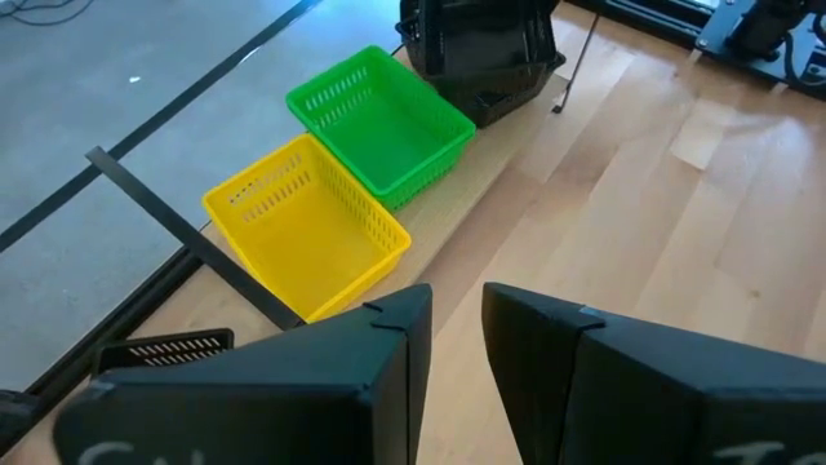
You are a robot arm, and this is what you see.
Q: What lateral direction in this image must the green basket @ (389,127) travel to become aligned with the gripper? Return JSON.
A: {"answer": "right"}
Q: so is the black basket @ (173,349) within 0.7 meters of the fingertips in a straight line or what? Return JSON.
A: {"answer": true}
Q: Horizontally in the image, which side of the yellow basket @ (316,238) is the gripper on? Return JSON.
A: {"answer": "right"}
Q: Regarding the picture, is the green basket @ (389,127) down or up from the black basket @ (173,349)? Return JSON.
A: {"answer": "up"}
